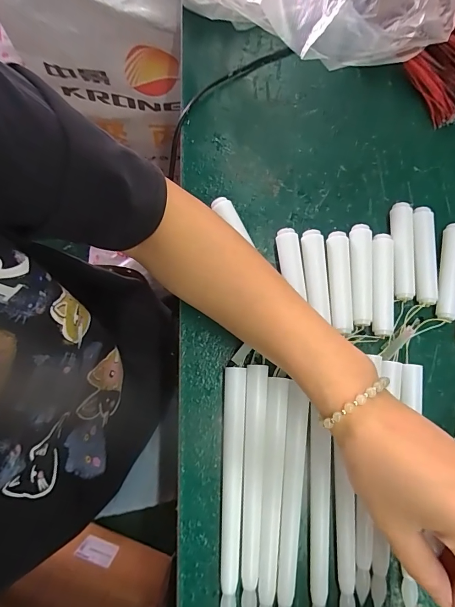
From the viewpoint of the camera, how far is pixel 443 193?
0.340m

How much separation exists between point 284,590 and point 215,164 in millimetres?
350

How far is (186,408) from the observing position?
29.6 cm

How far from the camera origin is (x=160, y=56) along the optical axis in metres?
0.588

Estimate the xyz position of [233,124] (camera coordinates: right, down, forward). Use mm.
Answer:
(8, -184, 373)

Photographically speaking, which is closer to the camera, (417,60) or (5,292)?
(5,292)

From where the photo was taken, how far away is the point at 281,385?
0.289 m

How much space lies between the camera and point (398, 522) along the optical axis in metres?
0.190

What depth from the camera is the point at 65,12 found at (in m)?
0.474

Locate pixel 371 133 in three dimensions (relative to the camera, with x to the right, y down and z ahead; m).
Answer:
(0.147, -0.173, 0.358)

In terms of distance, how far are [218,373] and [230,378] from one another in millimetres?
17

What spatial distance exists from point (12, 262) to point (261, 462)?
220 millimetres

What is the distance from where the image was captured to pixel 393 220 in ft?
1.042

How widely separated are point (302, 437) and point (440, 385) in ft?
0.414

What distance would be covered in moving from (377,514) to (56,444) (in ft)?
0.990

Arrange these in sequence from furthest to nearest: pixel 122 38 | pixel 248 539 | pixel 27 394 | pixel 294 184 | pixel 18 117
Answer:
pixel 122 38
pixel 294 184
pixel 27 394
pixel 248 539
pixel 18 117

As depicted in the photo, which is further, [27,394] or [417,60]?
[417,60]

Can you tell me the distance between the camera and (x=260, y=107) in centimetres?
37.6

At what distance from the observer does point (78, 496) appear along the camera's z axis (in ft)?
1.273

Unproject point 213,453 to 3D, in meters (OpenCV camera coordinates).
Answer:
(-0.010, 0.115, 0.287)

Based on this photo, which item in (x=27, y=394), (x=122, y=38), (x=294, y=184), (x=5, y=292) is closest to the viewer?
(x=5, y=292)

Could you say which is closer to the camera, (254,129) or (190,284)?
(190,284)

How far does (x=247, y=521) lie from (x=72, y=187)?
0.253 metres
